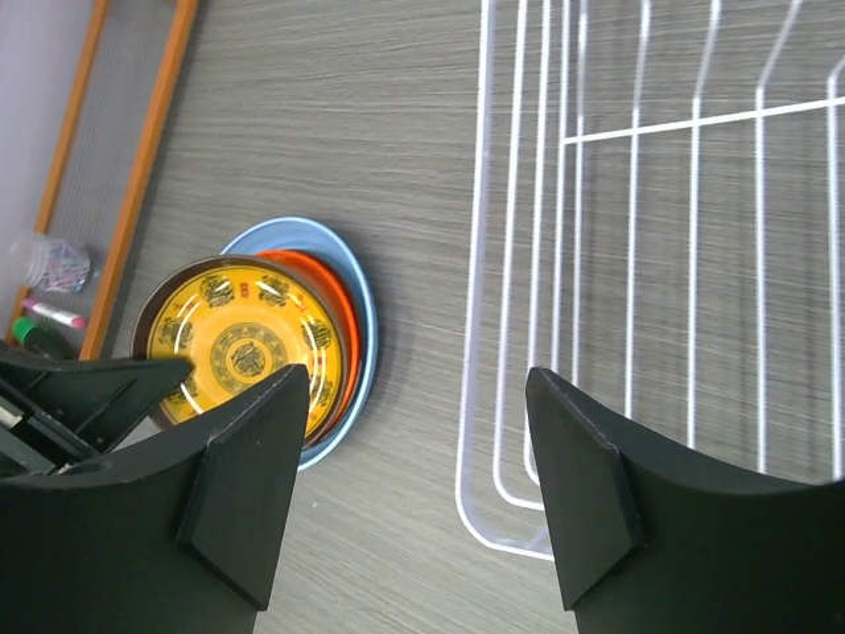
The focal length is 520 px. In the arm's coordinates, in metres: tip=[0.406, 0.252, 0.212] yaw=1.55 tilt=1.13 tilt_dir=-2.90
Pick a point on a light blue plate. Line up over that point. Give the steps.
Light blue plate: at (300, 234)
Spot straight below the gripper: (573, 397)
Offset right in the picture ≈ -0.201 m
Offset up in the picture ≈ 0.129 m
Picture right, in the arm's axes = (cos(yaw), sin(yaw)) = (cos(1.55), sin(1.55)) = (0.021, 1.000)
Picture up, in the arm's axes = (-sin(yaw), cos(yaw)) = (-1.000, 0.021)
Move = offset right × picture right + offset up × picture up = -0.201 × (0.021, 1.000) + 0.129 × (-1.000, 0.021) = (-0.133, -0.198) m
New position = tip + move = (0.406, 0.252) + (-0.133, -0.198) = (0.273, 0.054) m
Distance to move = √((-0.133)² + (-0.198)²) = 0.239 m
Lined up already (within 0.02 m)? 0.239 ≥ 0.02, so no
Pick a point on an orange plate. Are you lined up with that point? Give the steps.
Orange plate: at (306, 267)
Spot straight below the gripper: (573, 397)
Offset right in the picture ≈ -0.183 m
Offset up in the picture ≈ 0.096 m
Picture right, in the arm's axes = (cos(yaw), sin(yaw)) = (cos(1.55), sin(1.55)) = (0.021, 1.000)
Picture up, in the arm's axes = (-sin(yaw), cos(yaw)) = (-1.000, 0.021)
Move = offset right × picture right + offset up × picture up = -0.183 × (0.021, 1.000) + 0.096 × (-1.000, 0.021) = (-0.100, -0.181) m
New position = tip + move = (0.406, 0.252) + (-0.100, -0.181) = (0.306, 0.071) m
Distance to move = √((-0.100)² + (-0.181)²) = 0.207 m
Lined up (within 0.02 m)? 0.207 ≥ 0.02, so no
